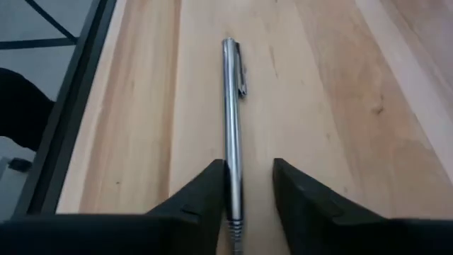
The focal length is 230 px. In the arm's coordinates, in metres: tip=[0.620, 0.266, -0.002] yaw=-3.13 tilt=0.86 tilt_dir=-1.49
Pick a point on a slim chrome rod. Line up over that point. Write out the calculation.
Slim chrome rod: pixel (231, 114)
Going straight down, the gripper lands at: (249, 167)
Error right in the picture ≈ -0.007 m
Error up in the picture ≈ 0.017 m
Picture right, in the arm's axes = (cos(yaw), sin(yaw)) = (cos(-3.13), sin(-3.13)) = (-1.000, -0.012)
Picture up, in the arm's axes = (-sin(yaw), cos(yaw)) = (0.012, -1.000)
Move = error right × picture right + error up × picture up = -0.007 × (-1.000, -0.012) + 0.017 × (0.012, -1.000) = (0.007, -0.017) m
Goal = tip + move = (0.620, 0.266) + (0.007, -0.017) = (0.627, 0.249) m
Length of the move = √(0.007² + (-0.017)²) = 0.018 m
Already lined up (within 0.02 m)? 0.018 < 0.02, so yes
